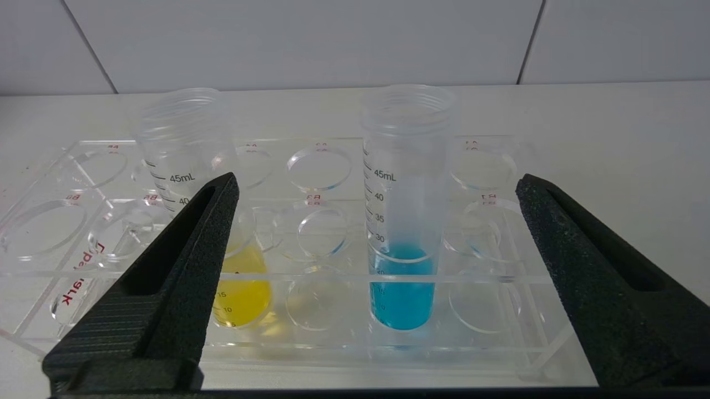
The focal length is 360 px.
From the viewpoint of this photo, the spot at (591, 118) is 296 millimetres away.
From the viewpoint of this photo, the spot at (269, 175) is 266 millimetres away.
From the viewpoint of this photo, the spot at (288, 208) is 243 millimetres away.
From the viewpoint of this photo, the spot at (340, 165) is 270 millimetres away.
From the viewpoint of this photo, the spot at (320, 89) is 343 millimetres away.
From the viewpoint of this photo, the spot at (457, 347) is 173 millimetres away.
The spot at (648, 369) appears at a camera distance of 65 millimetres.
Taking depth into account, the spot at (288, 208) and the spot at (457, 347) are 134 millimetres apart.
